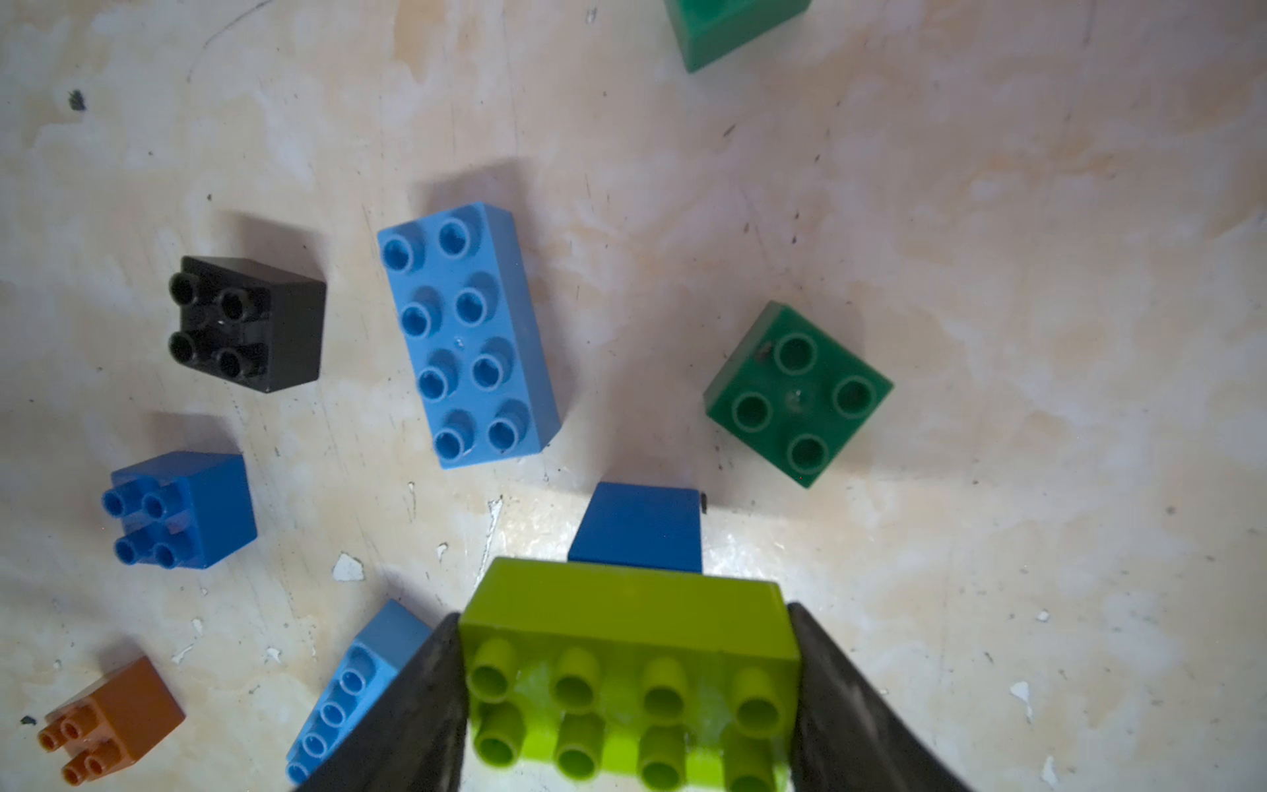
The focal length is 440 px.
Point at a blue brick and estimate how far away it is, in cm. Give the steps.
Location: (639, 525)
Endpoints: (582, 521), (701, 531)
Size in pixels = sqrt((701 - 582)**2 + (531 - 521)**2) = 119 px
Physical size ~ 3.2 cm
Depth = focal length * physical size / size in pixels = 440 * 3.2 / 119 = 11.8 cm
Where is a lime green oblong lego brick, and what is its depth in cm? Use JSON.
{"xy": [627, 616], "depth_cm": 8.5}
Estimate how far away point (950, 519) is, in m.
0.13
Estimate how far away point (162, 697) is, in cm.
19.0
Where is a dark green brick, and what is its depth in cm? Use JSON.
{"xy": [798, 396], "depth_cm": 10.8}
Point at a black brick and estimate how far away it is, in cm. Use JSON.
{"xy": [247, 321], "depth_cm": 12.7}
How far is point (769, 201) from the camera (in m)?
0.12
